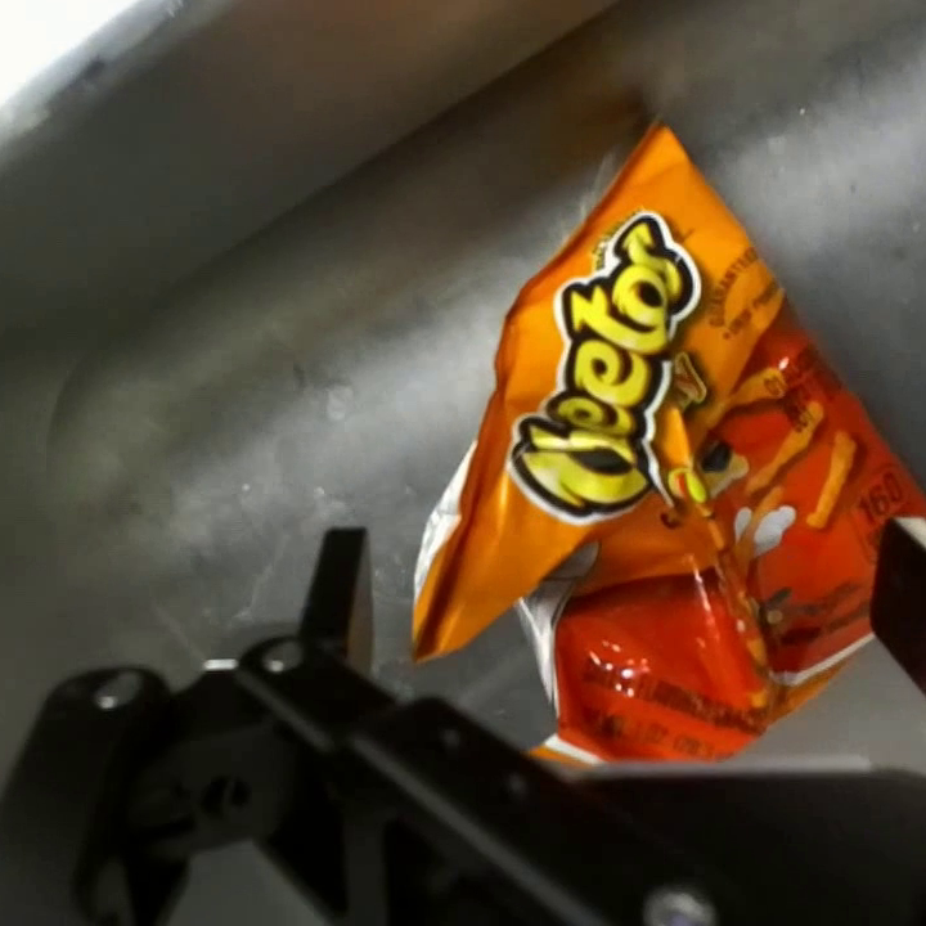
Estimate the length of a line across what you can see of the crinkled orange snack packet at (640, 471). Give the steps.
Physical size ~ 10.1 cm
Edges: (497, 356), (857, 645)
Apparent size = sqrt((857 - 497)**2 + (645 - 356)**2) = 462 px
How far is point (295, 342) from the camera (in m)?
0.231
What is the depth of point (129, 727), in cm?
10.1
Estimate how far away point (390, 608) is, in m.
0.247
